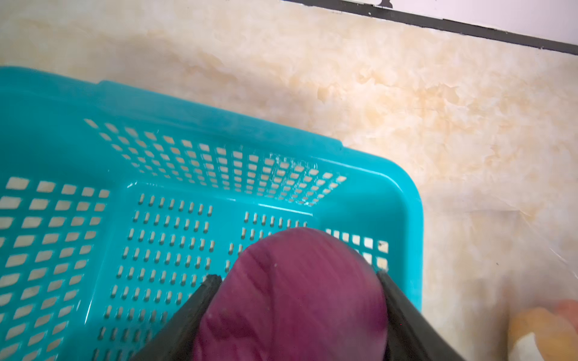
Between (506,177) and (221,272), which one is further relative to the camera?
(506,177)

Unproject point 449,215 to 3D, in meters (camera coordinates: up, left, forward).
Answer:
(-0.054, -0.205, 0.264)

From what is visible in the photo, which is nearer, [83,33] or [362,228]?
[362,228]

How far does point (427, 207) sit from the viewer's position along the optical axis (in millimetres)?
259

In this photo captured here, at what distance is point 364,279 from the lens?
0.219 ft

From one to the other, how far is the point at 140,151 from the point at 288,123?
14.6 centimetres

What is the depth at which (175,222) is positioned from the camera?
19.3 cm

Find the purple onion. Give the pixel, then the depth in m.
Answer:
(297, 306), 0.058 m

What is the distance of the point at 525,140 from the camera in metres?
0.316

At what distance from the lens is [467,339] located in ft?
0.792

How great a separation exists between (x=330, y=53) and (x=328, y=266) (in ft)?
0.879

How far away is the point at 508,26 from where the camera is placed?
36.7 centimetres

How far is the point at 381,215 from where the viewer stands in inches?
5.70

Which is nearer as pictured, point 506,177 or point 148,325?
point 148,325

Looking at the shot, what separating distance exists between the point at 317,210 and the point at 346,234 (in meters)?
0.040

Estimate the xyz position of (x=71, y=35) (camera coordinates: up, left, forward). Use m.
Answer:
(0.129, 0.223, 0.203)

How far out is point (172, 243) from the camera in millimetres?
190

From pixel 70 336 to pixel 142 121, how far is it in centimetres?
18.2
